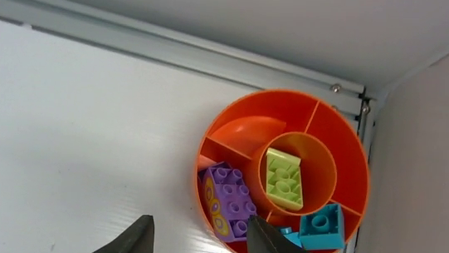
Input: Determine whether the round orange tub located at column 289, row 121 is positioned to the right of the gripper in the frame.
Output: Yes.
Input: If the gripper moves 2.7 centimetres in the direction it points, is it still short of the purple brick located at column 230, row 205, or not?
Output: Yes.
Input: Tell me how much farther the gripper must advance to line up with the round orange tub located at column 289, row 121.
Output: Something like 17.6 centimetres.
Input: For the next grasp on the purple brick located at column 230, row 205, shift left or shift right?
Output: The purple brick located at column 230, row 205? right.
